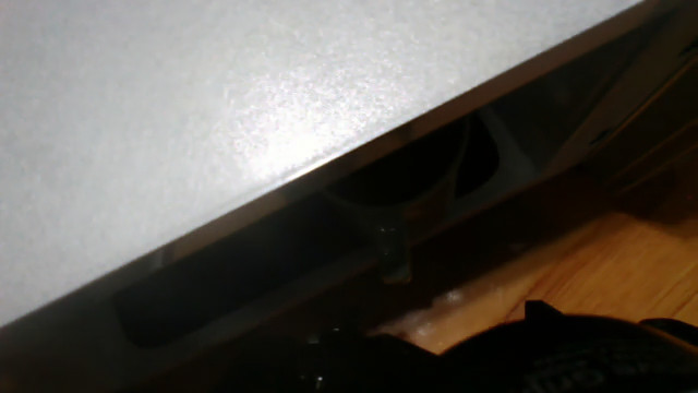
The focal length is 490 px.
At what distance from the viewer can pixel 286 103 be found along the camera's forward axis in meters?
0.108

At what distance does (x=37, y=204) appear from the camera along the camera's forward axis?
0.110 metres

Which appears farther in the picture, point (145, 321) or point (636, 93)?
point (145, 321)

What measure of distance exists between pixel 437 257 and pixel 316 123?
271 mm

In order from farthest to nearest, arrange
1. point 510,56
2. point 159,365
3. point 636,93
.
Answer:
point 159,365 > point 636,93 > point 510,56

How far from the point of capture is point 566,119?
0.781 feet

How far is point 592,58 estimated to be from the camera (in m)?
0.190

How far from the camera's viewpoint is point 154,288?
328 millimetres

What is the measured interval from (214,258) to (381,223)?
0.150 metres

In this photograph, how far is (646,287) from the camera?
340 millimetres

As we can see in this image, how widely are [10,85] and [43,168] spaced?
24mm

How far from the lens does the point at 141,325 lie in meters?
0.323

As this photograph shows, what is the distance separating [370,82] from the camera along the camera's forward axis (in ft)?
0.352

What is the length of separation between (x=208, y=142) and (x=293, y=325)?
0.277 metres

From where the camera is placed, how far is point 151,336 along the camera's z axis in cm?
32.1

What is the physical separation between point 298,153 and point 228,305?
240 mm

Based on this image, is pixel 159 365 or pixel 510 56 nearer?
pixel 510 56

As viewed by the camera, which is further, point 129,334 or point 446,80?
point 129,334

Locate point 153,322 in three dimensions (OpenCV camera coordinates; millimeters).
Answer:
(-132, 81, 323)

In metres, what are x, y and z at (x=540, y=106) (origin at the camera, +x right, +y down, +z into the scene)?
(0.095, -0.047, 0.254)

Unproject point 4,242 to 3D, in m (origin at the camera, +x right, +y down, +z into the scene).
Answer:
(-0.077, 0.010, 0.109)

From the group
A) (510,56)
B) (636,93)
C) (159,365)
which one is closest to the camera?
(510,56)

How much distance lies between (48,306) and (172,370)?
0.941 ft
